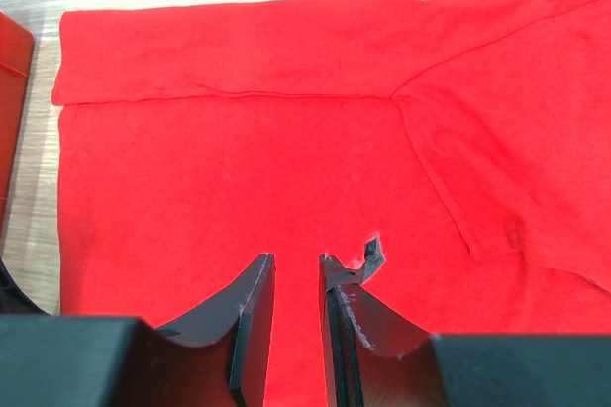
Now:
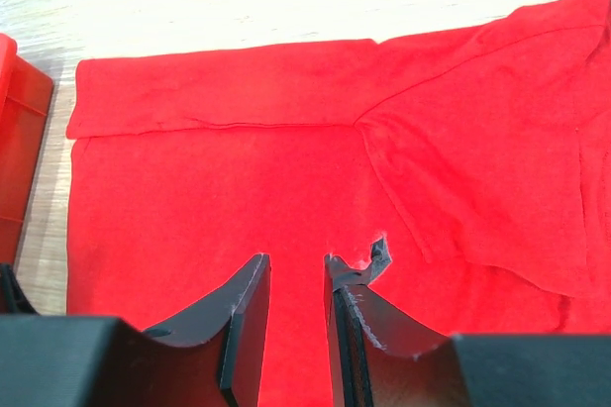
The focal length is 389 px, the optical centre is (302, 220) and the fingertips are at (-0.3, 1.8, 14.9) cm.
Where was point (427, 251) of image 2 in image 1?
[476, 247]
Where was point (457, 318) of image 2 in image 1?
[507, 321]
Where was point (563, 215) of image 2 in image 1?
out of view
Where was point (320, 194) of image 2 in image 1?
[349, 177]
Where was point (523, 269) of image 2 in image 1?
[589, 271]
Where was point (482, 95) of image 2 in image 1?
[549, 65]
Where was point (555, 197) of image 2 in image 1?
out of view
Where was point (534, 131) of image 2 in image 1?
[609, 110]
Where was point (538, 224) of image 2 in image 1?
[610, 220]
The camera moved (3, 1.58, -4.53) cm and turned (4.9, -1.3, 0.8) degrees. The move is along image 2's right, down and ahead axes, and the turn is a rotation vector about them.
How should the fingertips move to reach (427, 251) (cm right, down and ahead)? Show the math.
Match in image 1: (476, 247)
Lens distortion: small
Corrected for the turn = (476, 247) rotated by (-4.9, 1.3, -0.8) degrees = (489, 279)
Disparity in x = 489 - 427 = 62 px
Pixels from centre = 489 - 302 = 187 px
Depth = (focal length * move right - pixels from centre * move ahead) / disparity = (389 * 3 - 187 * (-4.53)) / 62 = (1167 - (-847.11)) / 62 = 2014.11 / 62 = 32.5 cm
Right of the camera = (x - centre x) * depth / focal length = (427 - 302) * 32.5 / 389 = 10.4 cm
Down from the camera = (y - centre y) * depth / focal length = (251 - 220) * 32.5 / 389 = 2.6 cm
From the fingertips = (right, down, depth) - fingertips = (10.4, 2.6, 32.5) - (-0.3, 1.8, 14.9) = (10.7, 0.8, 17.6) cm
If I closed now, would that point be between the fingertips? no
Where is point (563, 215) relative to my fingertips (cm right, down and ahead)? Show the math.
Match in image 1: out of view, so can't triangulate
Estimated depth: about 29.1 cm
Right of the camera: about 19.8 cm
Down from the camera: about -0.4 cm
From the fingertips = (right, down, depth) - fingertips = (19.8, -0.4, 29.1) - (-0.3, 1.8, 14.9) = (20.1, -2.2, 14.2) cm
If I closed now, would that point be between the fingertips? no
